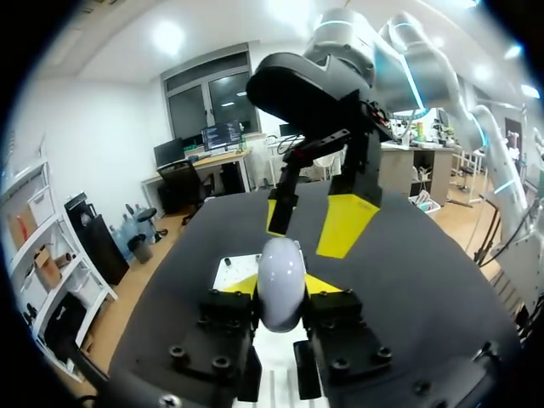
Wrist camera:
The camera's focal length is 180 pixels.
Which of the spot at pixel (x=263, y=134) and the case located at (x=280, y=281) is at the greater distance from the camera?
The spot at pixel (x=263, y=134).
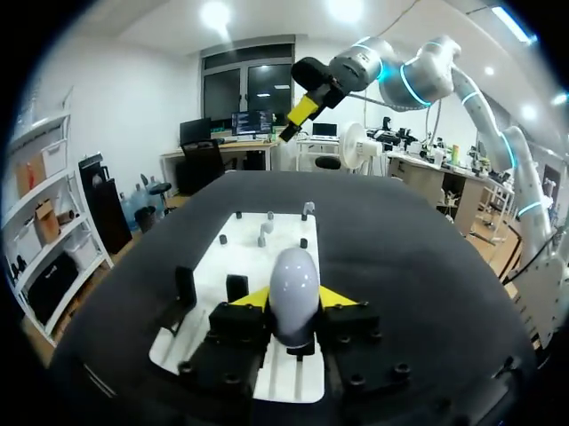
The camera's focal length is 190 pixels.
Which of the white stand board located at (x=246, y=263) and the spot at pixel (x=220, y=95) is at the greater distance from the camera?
The spot at pixel (x=220, y=95).
